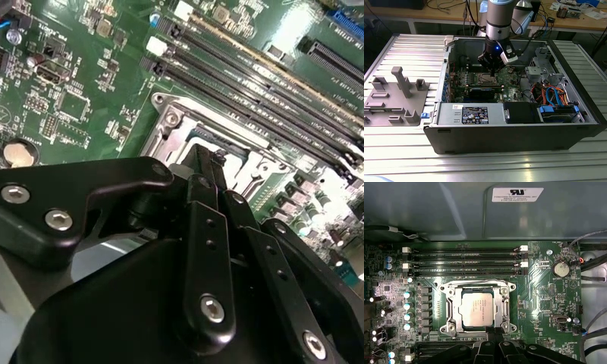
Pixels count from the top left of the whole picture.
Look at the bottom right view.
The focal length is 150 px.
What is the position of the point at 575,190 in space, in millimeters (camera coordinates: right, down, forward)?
(55, -51, 90)

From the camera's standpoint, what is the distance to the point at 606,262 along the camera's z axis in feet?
0.74

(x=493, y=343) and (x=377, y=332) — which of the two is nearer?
(x=493, y=343)

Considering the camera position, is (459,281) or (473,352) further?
(459,281)

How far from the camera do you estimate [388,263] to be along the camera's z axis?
0.629ft

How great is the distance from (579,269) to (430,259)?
0.674 feet

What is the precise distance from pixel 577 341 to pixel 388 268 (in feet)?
0.90

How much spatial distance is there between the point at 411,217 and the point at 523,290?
0.16m

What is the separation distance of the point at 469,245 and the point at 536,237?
3.54 inches

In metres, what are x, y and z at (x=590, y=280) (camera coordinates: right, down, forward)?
(0.155, 0.008, 0.220)

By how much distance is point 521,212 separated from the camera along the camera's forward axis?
121 mm

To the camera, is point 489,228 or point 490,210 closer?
point 490,210

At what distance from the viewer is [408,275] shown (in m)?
0.18

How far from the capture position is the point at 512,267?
20.1 centimetres

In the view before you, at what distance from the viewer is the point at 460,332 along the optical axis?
0.20 metres

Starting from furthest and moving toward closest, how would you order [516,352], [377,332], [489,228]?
[377,332], [489,228], [516,352]

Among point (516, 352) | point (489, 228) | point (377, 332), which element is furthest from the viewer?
point (377, 332)

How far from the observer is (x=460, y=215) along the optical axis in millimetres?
124

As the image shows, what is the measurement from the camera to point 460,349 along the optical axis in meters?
0.10

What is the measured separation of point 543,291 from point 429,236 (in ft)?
0.55

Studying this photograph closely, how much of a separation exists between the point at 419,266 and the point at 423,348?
10.9 cm

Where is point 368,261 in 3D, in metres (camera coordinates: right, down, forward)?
(-0.158, -0.018, 0.200)

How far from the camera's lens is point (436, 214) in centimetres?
12.9
